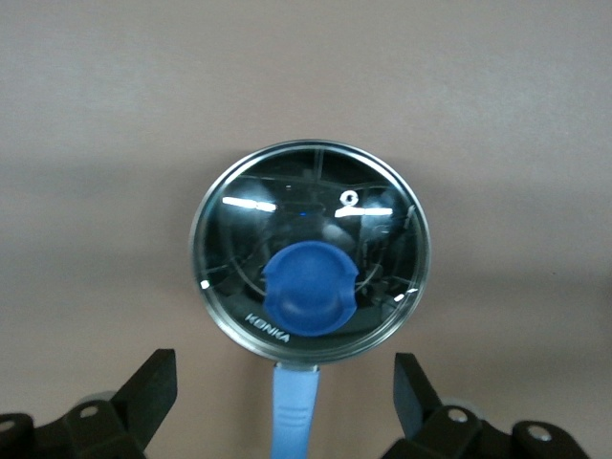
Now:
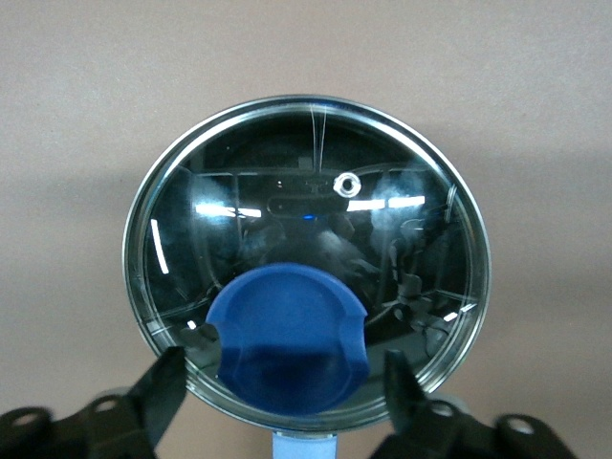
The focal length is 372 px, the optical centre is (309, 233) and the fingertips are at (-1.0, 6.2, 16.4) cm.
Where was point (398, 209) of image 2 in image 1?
[377, 216]
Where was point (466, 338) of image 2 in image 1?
[407, 311]
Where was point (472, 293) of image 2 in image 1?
[417, 279]
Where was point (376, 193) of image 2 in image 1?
[365, 204]
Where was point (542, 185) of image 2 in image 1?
[472, 208]
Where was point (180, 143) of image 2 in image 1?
[244, 161]
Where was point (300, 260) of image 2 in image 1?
[322, 240]
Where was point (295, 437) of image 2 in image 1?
[291, 369]
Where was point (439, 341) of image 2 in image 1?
[389, 313]
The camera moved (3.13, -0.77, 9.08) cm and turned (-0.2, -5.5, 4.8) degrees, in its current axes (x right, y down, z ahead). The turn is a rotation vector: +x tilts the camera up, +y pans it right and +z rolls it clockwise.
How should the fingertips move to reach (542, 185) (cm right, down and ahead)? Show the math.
In image 1: (472, 208)
Lens distortion: small
Without the rotation = (472, 208) rotated by (0.2, 5.5, -4.8) degrees = (514, 190)
Parallax in x = 514 - 542 = -28 px
Pixels from centre = 514 - 309 = 205 px
Depth = (focal length * move right - pixels from centre * move ahead) / parallax = (372 * 3.13 - 205 * 9.08) / (-28) = (1164.36 - 1861.4) / (-28) = -697.04 / (-28) = 24.9 cm
Right of the camera ~ 15.8 cm
Down from the camera ~ -3.3 cm
Offset = (right, down, depth) - fingertips = (15.8, -3.3, 24.9) - (-1.0, 6.2, 16.4) = (16.8, -9.5, 8.5) cm
Between the fingers? no
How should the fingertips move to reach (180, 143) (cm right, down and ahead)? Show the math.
In image 1: (244, 161)
Lens distortion: small
Without the rotation = (244, 161) rotated by (0.2, 5.5, -4.8) degrees = (274, 165)
Parallax in x = 274 - 180 = 94 px
Pixels from centre = 274 - 309 = -35 px
Depth = (focal length * move right - pixels from centre * move ahead) / parallax = (372 * 3.13 - (-35) * 9.08) / 94 = (1164.36 - (-317.8)) / 94 = 1482.16 / 94 = 15.8 cm
Right of the camera = (x - centre x) * depth / focal length = (180 - 309) * 15.8 / 372 = -5.5 cm
Down from the camera = (y - centre y) * depth / focal length = (143 - 233) * 15.8 / 372 = -3.8 cm
Offset = (right, down, depth) - fingertips = (-5.5, -3.8, 15.8) - (-1.0, 6.2, 16.4) = (-4.5, -10.0, -0.6) cm
Between the fingers? no
